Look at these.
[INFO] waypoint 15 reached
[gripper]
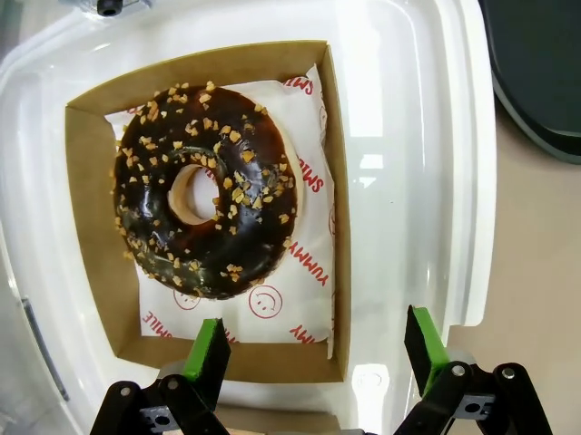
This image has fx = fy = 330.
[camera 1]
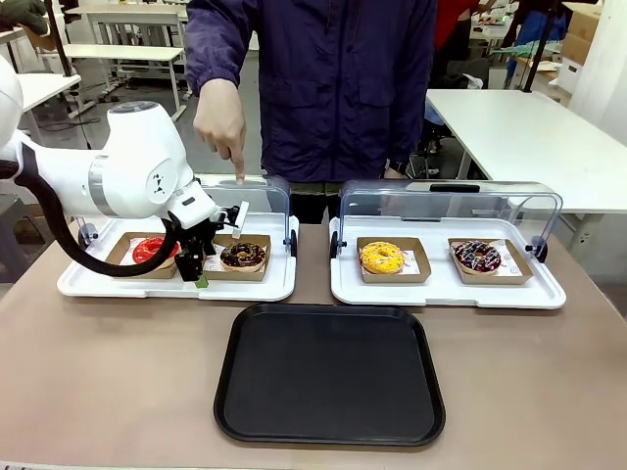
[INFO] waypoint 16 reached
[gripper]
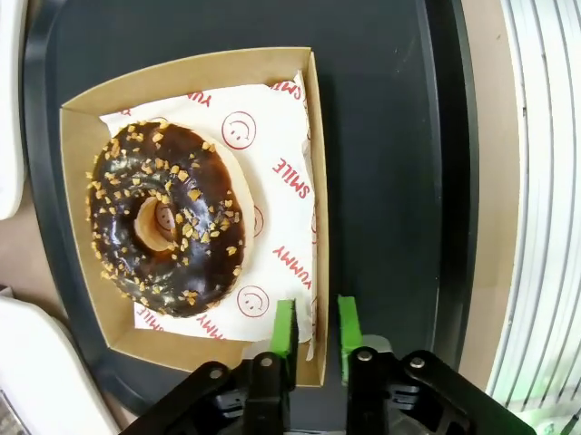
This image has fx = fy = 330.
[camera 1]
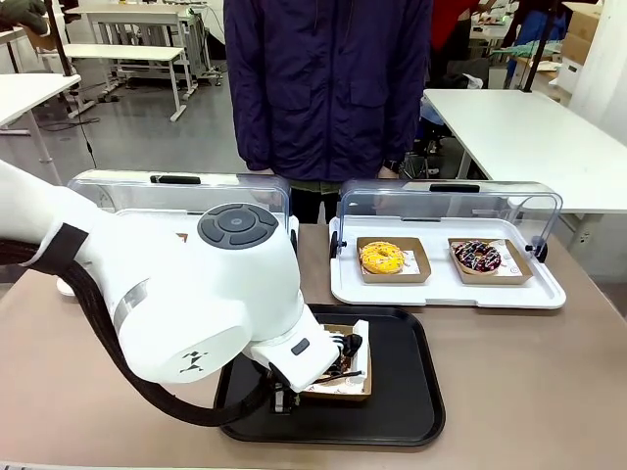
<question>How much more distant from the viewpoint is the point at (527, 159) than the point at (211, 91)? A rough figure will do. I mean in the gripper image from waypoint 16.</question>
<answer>11 centimeters</answer>
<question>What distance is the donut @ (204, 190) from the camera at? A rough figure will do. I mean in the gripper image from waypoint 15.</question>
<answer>16 centimeters</answer>
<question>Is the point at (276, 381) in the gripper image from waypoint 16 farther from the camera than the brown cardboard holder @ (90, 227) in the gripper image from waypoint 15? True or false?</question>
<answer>false</answer>
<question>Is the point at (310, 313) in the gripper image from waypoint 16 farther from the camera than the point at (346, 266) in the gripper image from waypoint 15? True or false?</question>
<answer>true</answer>
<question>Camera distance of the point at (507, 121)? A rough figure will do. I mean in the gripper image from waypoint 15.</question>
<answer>13 centimeters</answer>
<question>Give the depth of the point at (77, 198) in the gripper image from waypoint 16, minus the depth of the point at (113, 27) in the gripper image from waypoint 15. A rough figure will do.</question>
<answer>3 centimeters</answer>
